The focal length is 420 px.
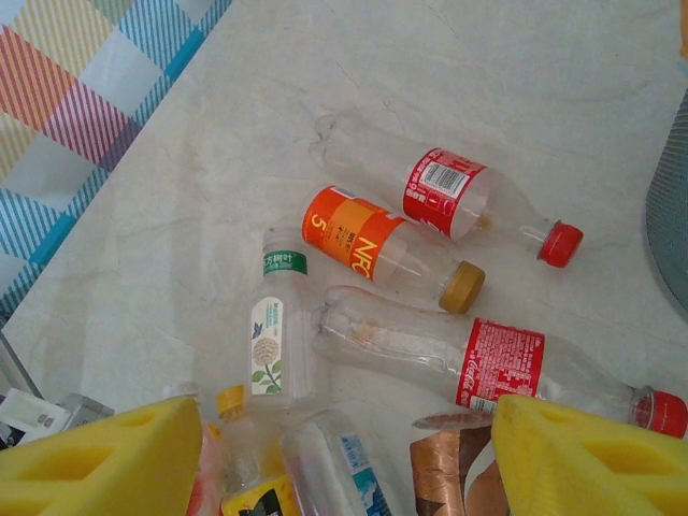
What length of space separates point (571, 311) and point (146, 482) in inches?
12.46

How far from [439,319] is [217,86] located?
43.9 cm

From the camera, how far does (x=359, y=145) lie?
37.3cm

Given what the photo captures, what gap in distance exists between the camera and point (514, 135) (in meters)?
0.372

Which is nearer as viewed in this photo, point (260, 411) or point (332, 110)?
point (260, 411)

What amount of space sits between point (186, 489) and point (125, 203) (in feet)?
1.789

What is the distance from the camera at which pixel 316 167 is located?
44.8 cm

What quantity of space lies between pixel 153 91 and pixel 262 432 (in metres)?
0.553

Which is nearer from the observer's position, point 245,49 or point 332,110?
point 332,110

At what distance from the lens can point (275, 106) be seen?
502 millimetres

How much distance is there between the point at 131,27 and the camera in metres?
0.582

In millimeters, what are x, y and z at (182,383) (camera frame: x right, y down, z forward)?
(-155, 122, 415)

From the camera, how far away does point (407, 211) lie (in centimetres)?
34.5

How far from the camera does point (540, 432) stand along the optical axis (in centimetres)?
7.2

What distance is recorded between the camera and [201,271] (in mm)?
465

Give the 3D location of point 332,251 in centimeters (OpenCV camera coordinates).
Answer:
(-0.5, -0.7, 35.1)

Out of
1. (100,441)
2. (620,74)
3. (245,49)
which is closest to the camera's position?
(100,441)

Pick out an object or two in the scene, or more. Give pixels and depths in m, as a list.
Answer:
- orange-label bottle (371,242): 0.328 m
- cola bottle (484,355): 0.271 m
- red-label bottle (446,194): 0.314 m
